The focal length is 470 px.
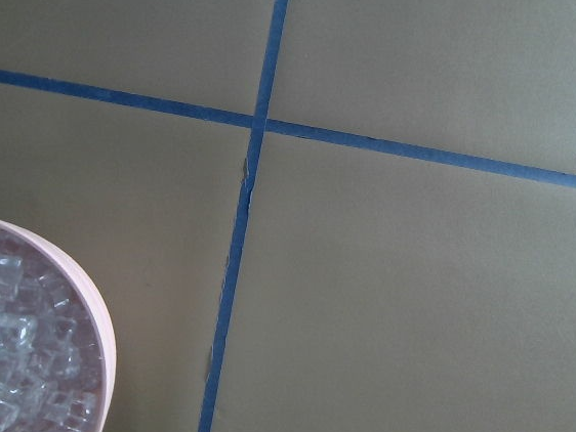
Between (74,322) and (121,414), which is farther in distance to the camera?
(121,414)

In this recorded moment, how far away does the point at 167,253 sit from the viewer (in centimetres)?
37.2

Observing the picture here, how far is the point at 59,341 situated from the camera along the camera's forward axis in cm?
30.9

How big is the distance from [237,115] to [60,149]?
0.14m

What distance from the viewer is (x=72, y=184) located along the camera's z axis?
14.51 inches

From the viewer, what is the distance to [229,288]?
0.37 metres

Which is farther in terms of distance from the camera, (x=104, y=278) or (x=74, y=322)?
(x=104, y=278)

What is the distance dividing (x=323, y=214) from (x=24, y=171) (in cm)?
23.3

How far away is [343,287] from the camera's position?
1.236ft

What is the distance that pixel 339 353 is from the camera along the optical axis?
37.8 cm

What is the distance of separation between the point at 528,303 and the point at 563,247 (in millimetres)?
54

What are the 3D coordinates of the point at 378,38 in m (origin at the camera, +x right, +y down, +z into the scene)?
(0.072, -0.140, 0.373)

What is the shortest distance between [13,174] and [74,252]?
75 millimetres

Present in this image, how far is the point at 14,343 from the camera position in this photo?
1.005ft

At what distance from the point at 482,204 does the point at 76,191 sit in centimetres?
32.0

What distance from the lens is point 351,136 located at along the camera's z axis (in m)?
0.37

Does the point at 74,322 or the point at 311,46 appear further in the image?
the point at 311,46

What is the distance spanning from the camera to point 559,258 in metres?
0.38

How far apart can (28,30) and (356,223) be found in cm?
29.4

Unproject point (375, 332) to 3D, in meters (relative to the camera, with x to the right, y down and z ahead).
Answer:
(0.070, 0.093, 0.378)

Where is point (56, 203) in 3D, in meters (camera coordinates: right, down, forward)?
(-0.178, -0.010, 0.369)
